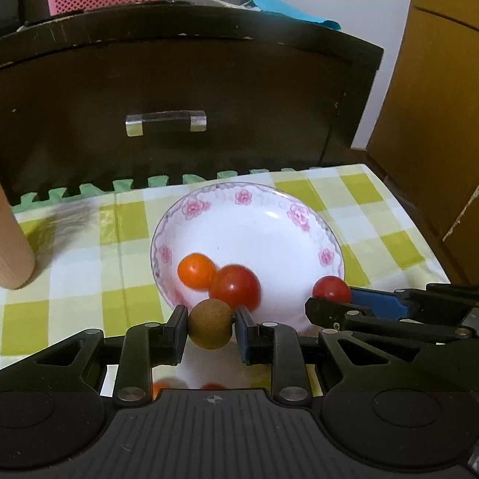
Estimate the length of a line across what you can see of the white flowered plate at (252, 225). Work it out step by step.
True size ~ 18.5 cm
Opposite edges: (154, 233), (344, 270)
Size in pixels = sqrt((344 - 154)**2 + (270 - 233)**2) = 194 px
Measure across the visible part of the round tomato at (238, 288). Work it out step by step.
True size ~ 4.2 cm
Opposite edges: (214, 275), (260, 300)
Size in pixels = sqrt((260 - 214)**2 + (300 - 275)**2) = 52 px
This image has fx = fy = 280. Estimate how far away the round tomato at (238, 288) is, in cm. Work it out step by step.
Depth = focal length * true size / size in pixels = 280 * 4.2 / 52 = 22.6 cm
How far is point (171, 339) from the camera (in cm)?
10.9
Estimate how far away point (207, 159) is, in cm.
34.8
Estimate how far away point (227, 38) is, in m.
0.226
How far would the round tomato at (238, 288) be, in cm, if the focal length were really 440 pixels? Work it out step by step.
Depth = focal length * true size / size in pixels = 440 * 4.2 / 52 = 35.5 cm
